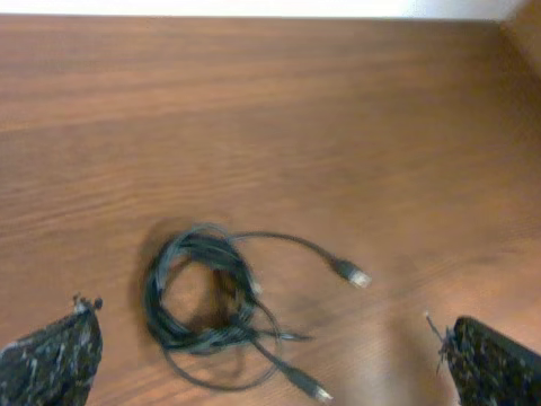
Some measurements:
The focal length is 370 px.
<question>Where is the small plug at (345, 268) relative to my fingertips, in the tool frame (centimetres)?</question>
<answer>Right: 6.4 centimeters; down: 15.0 centimeters; forward: 23.3 centimeters</answer>
